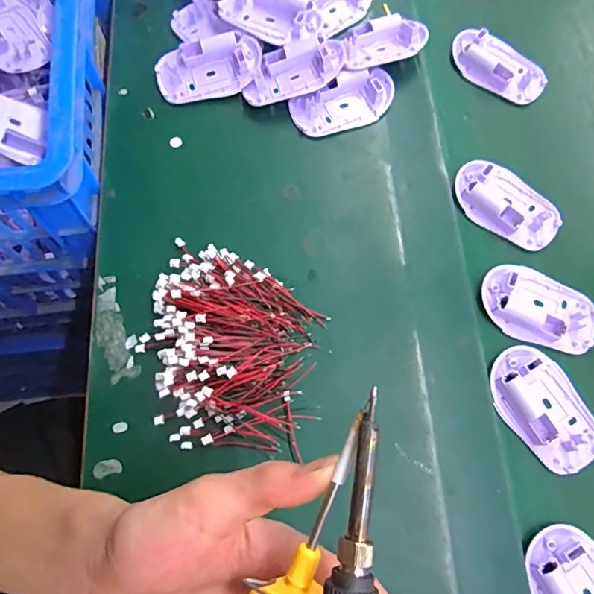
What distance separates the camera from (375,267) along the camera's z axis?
39.9cm

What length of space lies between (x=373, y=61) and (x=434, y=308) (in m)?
0.234

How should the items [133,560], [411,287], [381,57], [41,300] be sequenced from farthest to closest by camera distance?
[41,300]
[381,57]
[411,287]
[133,560]

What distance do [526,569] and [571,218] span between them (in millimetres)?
290

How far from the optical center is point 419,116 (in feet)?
1.461

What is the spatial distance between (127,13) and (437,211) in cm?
36.1

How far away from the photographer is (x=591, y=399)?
373mm

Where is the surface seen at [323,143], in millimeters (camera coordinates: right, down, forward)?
(23, -138, 435)

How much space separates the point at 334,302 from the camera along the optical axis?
38.8cm

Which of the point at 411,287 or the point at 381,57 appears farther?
the point at 381,57

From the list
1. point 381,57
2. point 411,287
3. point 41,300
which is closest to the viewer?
point 411,287

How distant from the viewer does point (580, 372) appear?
0.380 metres

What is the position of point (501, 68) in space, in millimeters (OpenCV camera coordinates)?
(193, -216, 456)

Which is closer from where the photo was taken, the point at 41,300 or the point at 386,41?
the point at 386,41

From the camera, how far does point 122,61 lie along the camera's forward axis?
0.462 m

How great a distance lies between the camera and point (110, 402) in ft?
1.172

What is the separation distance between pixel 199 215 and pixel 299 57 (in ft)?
0.567

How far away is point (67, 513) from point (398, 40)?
457 mm

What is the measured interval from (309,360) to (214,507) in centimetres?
17.5

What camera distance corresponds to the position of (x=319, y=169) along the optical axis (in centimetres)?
42.6

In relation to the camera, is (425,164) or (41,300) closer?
(425,164)

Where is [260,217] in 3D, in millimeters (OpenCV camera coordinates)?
(-31, -68, 411)

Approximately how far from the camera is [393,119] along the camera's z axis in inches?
17.49
